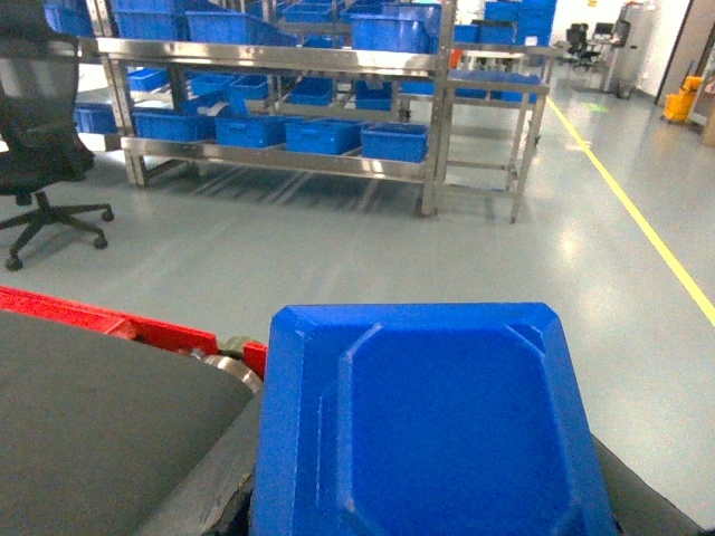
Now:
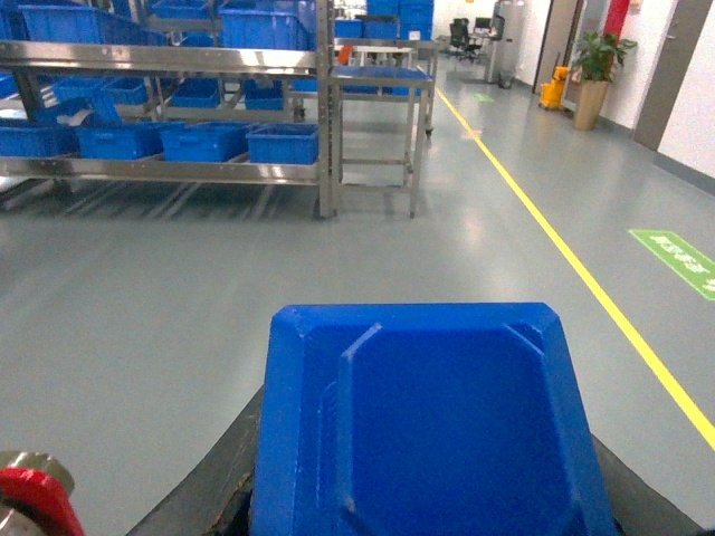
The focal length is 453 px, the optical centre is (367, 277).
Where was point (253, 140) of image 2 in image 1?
[367, 136]
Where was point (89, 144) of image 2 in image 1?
[224, 132]
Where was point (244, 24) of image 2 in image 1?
[372, 27]
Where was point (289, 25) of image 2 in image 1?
[415, 29]
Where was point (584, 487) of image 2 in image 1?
on the gripper
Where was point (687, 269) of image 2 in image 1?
out of view
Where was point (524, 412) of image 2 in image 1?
on the gripper
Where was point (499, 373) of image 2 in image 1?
on the gripper
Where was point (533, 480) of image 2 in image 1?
on the gripper
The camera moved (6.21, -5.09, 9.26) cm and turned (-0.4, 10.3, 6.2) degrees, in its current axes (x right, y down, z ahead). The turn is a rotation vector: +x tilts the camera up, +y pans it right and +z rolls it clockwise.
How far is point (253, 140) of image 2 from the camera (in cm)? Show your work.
In image 1: (367, 136)
Lens distortion: small
Without the rotation = (367, 136) rotated by (0.4, -10.3, -6.2) degrees = (269, 135)
Parallax in x = 269 - 253 = 16 px
Pixels from centre = 269 - 367 = -98 px
Depth = (focal length · move right - pixels from centre · move ahead) / parallax = (453 · 6.21 - (-98) · 9.26) / 16 = (2813.13 - (-907.48)) / 16 = 3720.61 / 16 = 232.5 cm
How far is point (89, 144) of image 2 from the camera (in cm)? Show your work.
In image 1: (224, 132)
Lens distortion: small
Without the rotation = (224, 132) rotated by (0.4, -10.3, -6.2) degrees = (111, 139)
Parallax in x = 111 - 89 = 22 px
Pixels from centre = 111 - 367 = -256 px
Depth = (focal length · move right - pixels from centre · move ahead) / parallax = (453 · 6.21 - (-256) · 9.26) / 22 = (2813.13 - (-2370.56)) / 22 = 5183.69 / 22 = 235.6 cm
